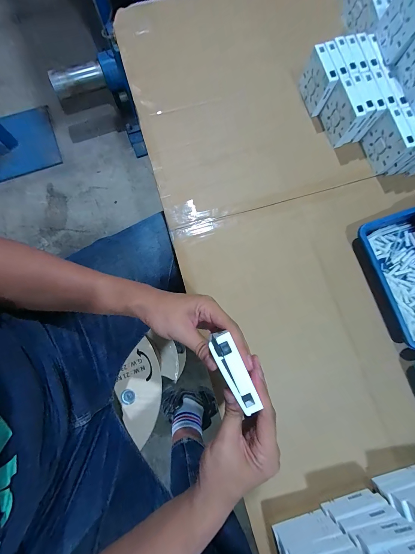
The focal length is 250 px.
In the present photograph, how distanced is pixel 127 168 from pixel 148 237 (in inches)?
39.33

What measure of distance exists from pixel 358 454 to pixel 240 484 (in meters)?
0.29

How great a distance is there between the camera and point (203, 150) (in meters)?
0.54

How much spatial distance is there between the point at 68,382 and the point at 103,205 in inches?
45.04

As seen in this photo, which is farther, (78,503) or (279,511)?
(279,511)

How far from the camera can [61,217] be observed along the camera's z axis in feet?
4.27

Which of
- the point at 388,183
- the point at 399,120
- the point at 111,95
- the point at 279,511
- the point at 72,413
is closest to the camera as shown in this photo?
the point at 72,413

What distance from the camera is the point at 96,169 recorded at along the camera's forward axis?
131.7 centimetres

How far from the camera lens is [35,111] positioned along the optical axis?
54.51 inches

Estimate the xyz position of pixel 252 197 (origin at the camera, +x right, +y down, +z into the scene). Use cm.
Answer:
(9.3, -16.4, 51.8)

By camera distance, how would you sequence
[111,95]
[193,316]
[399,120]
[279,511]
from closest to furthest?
[193,316] < [279,511] < [399,120] < [111,95]

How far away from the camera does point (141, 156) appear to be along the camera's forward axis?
134.5 centimetres

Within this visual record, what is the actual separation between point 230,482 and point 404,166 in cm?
62.3

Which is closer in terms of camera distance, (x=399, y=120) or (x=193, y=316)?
(x=193, y=316)

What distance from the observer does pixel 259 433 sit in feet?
0.88

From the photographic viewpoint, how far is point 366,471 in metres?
0.42

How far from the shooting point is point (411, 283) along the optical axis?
46.6 centimetres

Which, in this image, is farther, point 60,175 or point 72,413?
point 60,175

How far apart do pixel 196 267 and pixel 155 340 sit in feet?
1.40

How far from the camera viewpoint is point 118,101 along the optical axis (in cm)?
133.2

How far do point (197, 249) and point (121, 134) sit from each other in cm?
119.9

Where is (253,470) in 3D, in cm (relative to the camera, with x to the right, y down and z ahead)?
(4.7, 19.8, 25.7)

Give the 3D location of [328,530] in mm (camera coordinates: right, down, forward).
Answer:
(172, 362, 358)
